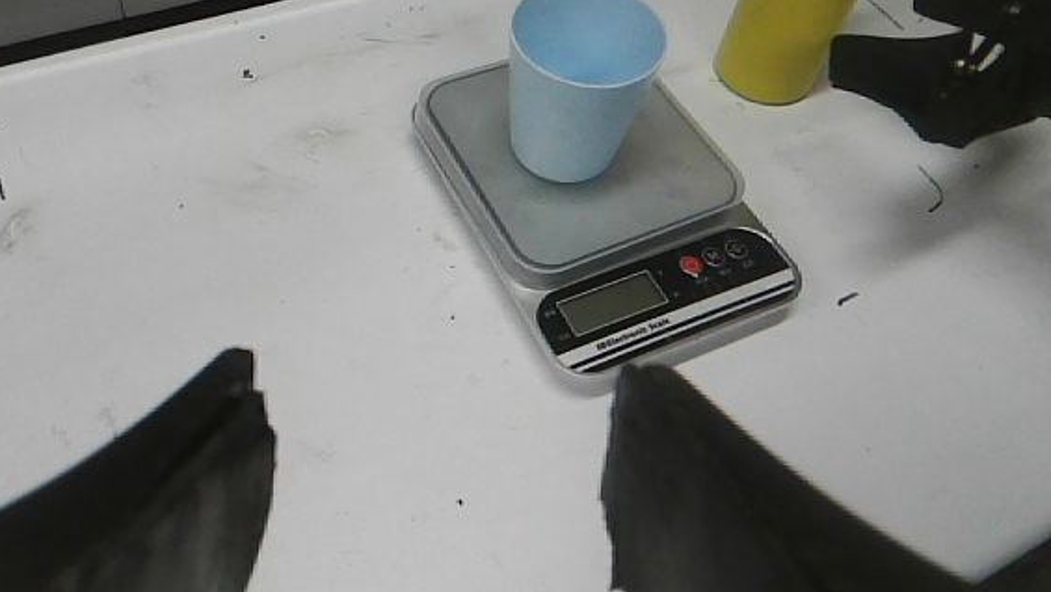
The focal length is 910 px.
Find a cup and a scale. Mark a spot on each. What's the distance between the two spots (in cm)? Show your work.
Cup: at (586, 41), depth ≈ 47.0 cm
Scale: at (644, 261), depth ≈ 47.2 cm
Gap across the image ≈ 11.7 cm
Depth gap = 47.2 - 47.0 = 0.2 cm
Distance = √(gap across the image² + depth gap²) = √(11.7² + 0.2²) = 11.7 cm
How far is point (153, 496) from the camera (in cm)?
8.1
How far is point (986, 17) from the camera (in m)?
0.467
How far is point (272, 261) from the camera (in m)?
0.484
